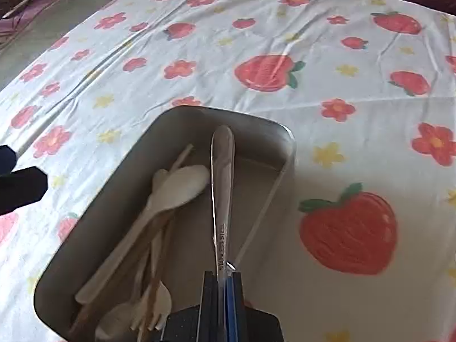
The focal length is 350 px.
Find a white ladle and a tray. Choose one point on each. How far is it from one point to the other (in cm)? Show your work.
White ladle: pixel (183, 185), depth ≈ 28.8 cm
Tray: pixel (265, 144), depth ≈ 28.5 cm
Gap across the image ≈ 7.6 cm
Depth gap = 28.8 - 28.5 = 0.3 cm
Distance = √(gap across the image² + depth gap²) = √(7.6² + 0.3²) = 7.6 cm
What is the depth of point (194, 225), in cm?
28.2
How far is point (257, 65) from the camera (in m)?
0.406
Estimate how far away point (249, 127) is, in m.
0.280
